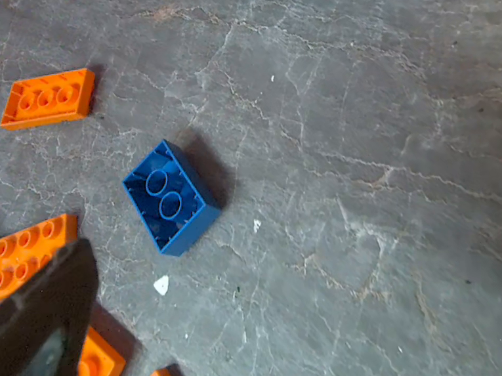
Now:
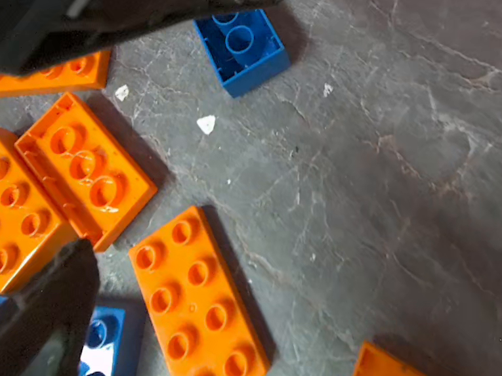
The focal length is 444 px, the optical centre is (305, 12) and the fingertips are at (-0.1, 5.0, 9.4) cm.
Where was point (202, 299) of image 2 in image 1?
out of view
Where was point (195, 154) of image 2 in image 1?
[155, 317]
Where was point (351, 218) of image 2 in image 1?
[291, 344]
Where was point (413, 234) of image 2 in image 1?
[344, 345]
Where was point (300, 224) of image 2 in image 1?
[250, 361]
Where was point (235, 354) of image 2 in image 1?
out of view
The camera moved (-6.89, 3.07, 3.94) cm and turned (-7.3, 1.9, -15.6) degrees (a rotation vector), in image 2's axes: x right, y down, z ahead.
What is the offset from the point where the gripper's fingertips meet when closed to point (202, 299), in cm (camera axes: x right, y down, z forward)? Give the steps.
In image 1: out of view, so can't triangulate
Estimated depth ≈ 17.2 cm
Right of the camera ≈ -4.0 cm
Down from the camera ≈ 10.4 cm
From the fingertips = (right, down, depth) - fingertips = (-4.0, 10.4, 17.2) - (-0.1, 5.0, 9.4) = (-3.9, 5.4, 7.8) cm
Would the fingertips close on that exact spot? no
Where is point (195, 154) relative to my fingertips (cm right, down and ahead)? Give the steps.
In image 1: (155, 317)
Lens distortion: small
Without the rotation = (155, 317) rotated by (7.3, -1.9, 15.6) degrees = (84, 195)
Parallax in x = 84 - 195 = -111 px
Pixels from centre = 84 - 305 = -221 px
Depth = (focal length · move right - pixels from centre · move ahead) / parallax = (444 · (-6.89) - (-221) · 3.94) / (-111) = (-3059.16 - (-870.74)) / (-111) = -2188.42 / (-111) = 19.7 cm
Right of the camera ≈ -4.9 cm
Down from the camera ≈ 5.9 cm
From the fingertips = (right, down, depth) - fingertips = (-4.9, 5.9, 19.7) - (-0.1, 5.0, 9.4) = (-4.8, 0.9, 10.3) cm
Would the fingertips close on that exact spot? no
